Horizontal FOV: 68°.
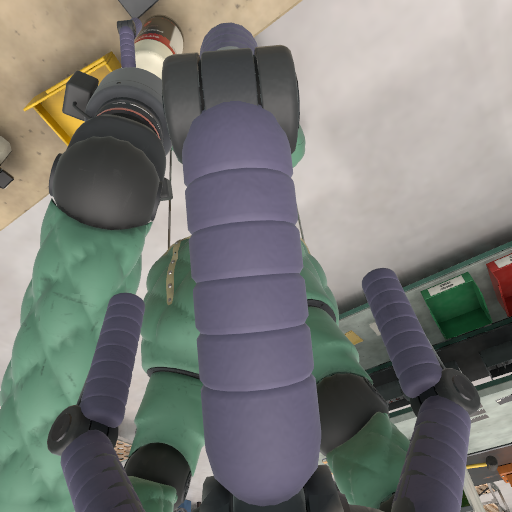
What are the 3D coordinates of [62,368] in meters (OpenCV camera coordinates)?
(-0.127, 0.074, 0.250)

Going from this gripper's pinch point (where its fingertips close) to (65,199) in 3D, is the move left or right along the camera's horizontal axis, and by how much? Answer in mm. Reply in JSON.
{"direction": "left", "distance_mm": 128}

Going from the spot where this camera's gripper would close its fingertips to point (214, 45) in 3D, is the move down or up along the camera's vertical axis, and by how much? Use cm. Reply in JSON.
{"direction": "up", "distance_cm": 3.4}

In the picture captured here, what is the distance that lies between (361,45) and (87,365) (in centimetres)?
150.9

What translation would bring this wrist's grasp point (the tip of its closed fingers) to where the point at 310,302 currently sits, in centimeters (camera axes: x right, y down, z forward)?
(9.5, 8.6, 50.8)

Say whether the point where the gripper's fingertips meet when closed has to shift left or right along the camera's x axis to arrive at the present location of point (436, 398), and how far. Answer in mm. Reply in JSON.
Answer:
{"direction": "right", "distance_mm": 56}

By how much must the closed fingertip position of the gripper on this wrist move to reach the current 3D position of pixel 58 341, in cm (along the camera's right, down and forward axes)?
(-12.8, 6.4, 11.8)

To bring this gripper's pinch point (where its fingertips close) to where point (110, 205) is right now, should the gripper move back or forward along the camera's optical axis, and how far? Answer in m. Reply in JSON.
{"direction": "forward", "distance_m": 0.128}

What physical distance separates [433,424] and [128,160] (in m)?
0.242

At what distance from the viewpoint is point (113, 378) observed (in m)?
0.122

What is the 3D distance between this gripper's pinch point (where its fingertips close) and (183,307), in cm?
57.3

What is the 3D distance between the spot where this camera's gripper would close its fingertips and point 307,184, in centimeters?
172.0

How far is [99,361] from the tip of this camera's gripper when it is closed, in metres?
0.065

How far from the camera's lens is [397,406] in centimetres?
301.2

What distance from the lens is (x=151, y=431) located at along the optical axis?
669mm

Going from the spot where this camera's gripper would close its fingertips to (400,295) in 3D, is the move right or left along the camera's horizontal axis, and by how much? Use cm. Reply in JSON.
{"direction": "right", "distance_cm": 5.5}

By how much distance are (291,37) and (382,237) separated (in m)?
1.137

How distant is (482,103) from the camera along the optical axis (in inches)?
62.54

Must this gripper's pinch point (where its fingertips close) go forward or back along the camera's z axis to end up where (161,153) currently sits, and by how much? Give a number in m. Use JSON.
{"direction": "forward", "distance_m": 0.191}

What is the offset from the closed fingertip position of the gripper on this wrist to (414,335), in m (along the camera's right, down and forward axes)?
(0.055, 0.034, -0.008)
